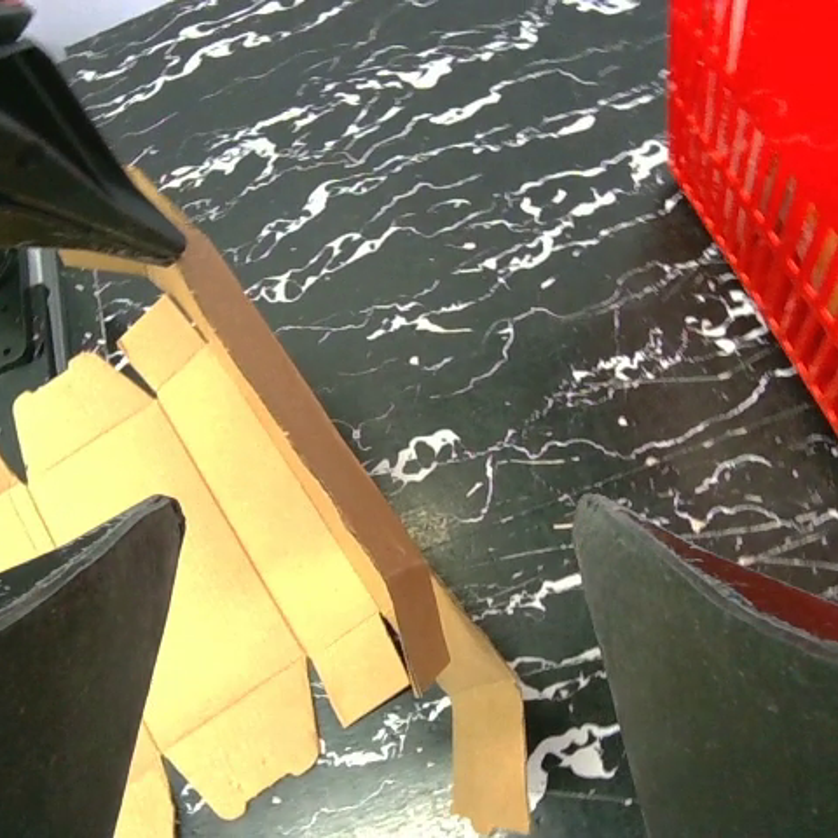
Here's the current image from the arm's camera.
Looking at the image, how far left or right of the fingertips is the red basket at (805, 117)?
[A] right 16.3 centimetres [B] left 16.3 centimetres
-> [A]
Along the approach direction, how far is the red basket at (805, 117) past the fingertips?
[A] 34.0 centimetres [B] 17.6 centimetres [C] 126.4 centimetres [D] 65.6 centimetres
-> [B]
